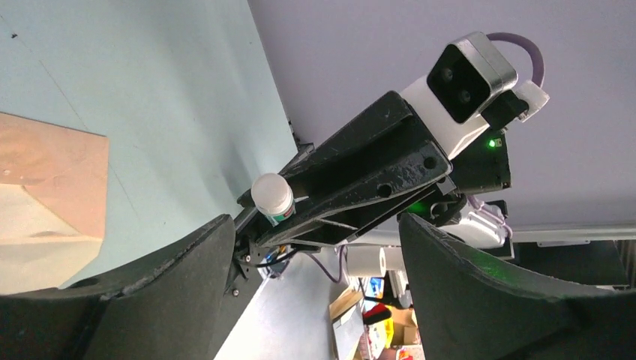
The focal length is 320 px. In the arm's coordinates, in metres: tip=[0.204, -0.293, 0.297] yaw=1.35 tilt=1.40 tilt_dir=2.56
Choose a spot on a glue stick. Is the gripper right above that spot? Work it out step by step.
Glue stick: pixel (272, 195)
Spot straight below the gripper: (8, 249)
Error right in the image ≈ -0.009 m, after correcting for the viewing angle (in raw pixels, the point is right of the landing spot)
Error up in the image ≈ 0.012 m
Image right, in the arm's axes = (cos(yaw), sin(yaw)) = (cos(1.35), sin(1.35)) = (0.219, 0.976)
Image up, in the arm's axes = (-sin(yaw), cos(yaw)) = (-0.976, 0.219)
Move = error right × image right + error up × image up = -0.009 × (0.219, 0.976) + 0.012 × (-0.976, 0.219) = (-0.014, -0.006) m
Goal = tip + move = (0.204, -0.293) + (-0.014, -0.006) = (0.190, -0.299) m
Distance to move = √((-0.014)² + (-0.006)²) = 0.015 m
Lined up (within 0.02 m)? 0.015 < 0.02, so yes
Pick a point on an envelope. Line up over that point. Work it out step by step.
Envelope: pixel (54, 157)
Spot straight below the gripper: (8, 249)
Error right in the image ≈ 0.014 m
Error up in the image ≈ 0.088 m
Image right, in the arm's axes = (cos(yaw), sin(yaw)) = (cos(1.35), sin(1.35)) = (0.219, 0.976)
Image up, in the arm's axes = (-sin(yaw), cos(yaw)) = (-0.976, 0.219)
Move = error right × image right + error up × image up = 0.014 × (0.219, 0.976) + 0.088 × (-0.976, 0.219) = (-0.083, 0.033) m
Goal = tip + move = (0.204, -0.293) + (-0.083, 0.033) = (0.121, -0.260) m
Distance to move = √((-0.083)² + 0.033²) = 0.089 m
Lined up already (within 0.02 m)? 0.089 ≥ 0.02, so no
